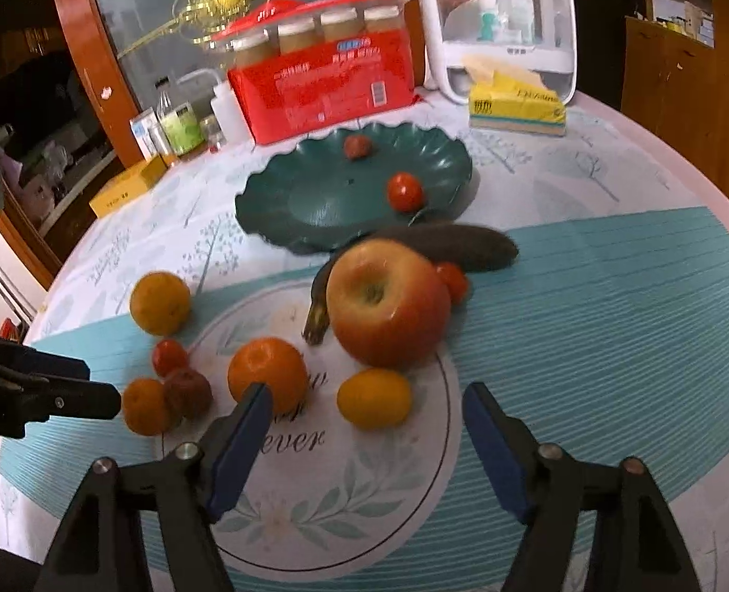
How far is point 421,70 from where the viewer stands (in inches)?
21.20

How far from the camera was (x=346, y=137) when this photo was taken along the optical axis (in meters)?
0.372

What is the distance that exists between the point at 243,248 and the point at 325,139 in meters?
0.191

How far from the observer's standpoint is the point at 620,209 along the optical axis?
228 mm

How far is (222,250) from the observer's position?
0.296 metres

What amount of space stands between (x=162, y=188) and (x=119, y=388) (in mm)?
434

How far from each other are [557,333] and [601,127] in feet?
1.389

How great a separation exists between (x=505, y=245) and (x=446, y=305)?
7.9cm

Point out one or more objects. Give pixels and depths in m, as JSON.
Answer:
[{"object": "tomato", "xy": [404, 192], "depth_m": 0.247}, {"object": "dark banana", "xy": [471, 247], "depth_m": 0.199}, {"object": "green scalloped plate", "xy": [303, 203], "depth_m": 0.310}, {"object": "yellow tissue box", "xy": [517, 106], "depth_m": 0.328}, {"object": "small reddish fruit", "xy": [357, 146], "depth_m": 0.334}, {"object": "small yellow citrus", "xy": [374, 397], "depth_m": 0.145}]

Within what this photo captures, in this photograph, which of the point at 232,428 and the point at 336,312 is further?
the point at 336,312

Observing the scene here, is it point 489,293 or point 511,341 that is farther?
point 489,293

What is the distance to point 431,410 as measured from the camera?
0.524 feet

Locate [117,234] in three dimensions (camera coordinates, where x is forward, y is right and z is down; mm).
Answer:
(418, -419, -106)

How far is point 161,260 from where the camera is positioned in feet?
1.040

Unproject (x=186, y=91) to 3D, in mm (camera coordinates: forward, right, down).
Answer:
(473, -360, -413)

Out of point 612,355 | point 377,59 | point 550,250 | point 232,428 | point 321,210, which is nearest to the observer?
point 232,428

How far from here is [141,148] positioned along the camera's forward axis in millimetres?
548

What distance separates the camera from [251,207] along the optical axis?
29.9 cm
